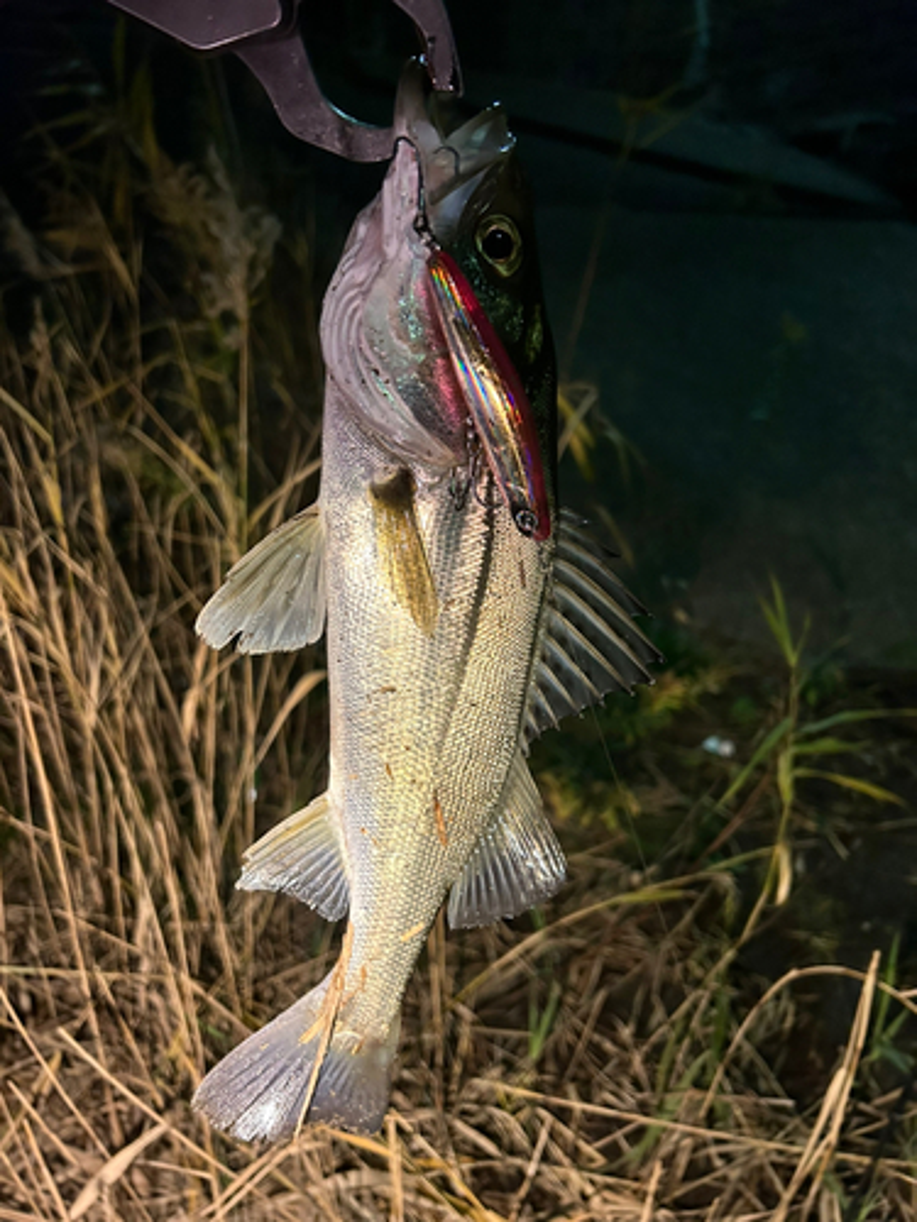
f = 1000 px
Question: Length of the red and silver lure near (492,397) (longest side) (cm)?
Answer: 11 centimeters

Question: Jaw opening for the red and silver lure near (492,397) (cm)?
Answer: 2 centimeters

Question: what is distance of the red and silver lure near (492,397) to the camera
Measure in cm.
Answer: 33 centimeters

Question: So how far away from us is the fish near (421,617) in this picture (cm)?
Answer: 41 centimeters

